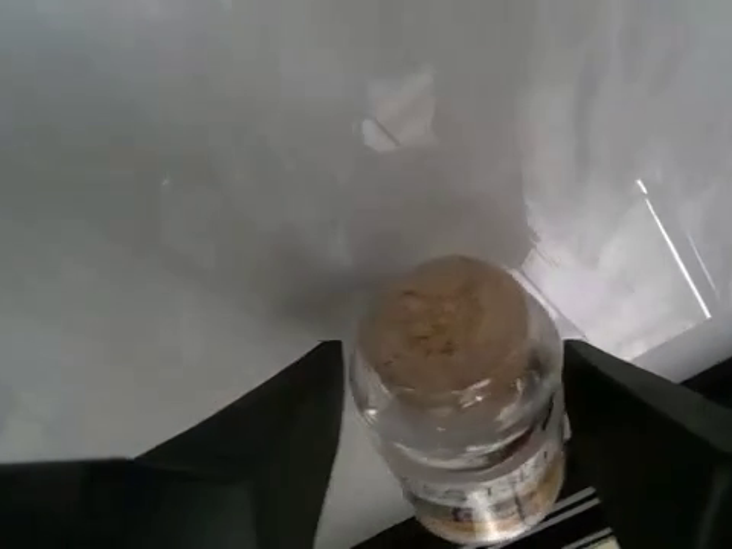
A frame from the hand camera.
<question>the depth at the brown-topped jar at (x=456, y=388)? Report lengths in metres.</question>
<answer>0.093 meters</answer>
<question>Find the distance between the spot at pixel (x=22, y=32) and the camera. Report lengths in metres.</question>
<answer>0.077 meters</answer>
<question>Looking at this photo, what's the depth of the spot at pixel (x=510, y=317)? Report lengths in metres.</question>
<answer>0.097 meters</answer>
<question>How far is the brown-topped jar at (x=456, y=388) from the spot at pixel (x=670, y=462)? Report lengths in metres.</question>
<answer>0.038 meters</answer>
<question>Distance from the spot at pixel (x=349, y=467) to the spot at pixel (x=510, y=317)? Report lengths in metres.</question>
<answer>0.113 meters</answer>
<question>How far away from the viewer does the spot at pixel (x=125, y=383) sit? Report lengths in metres.</question>
<answer>0.134 meters</answer>
<question>Where along the depth axis is the spot at pixel (x=670, y=462), counting from the camera? Report lengths in metres.</question>
<answer>0.065 meters</answer>
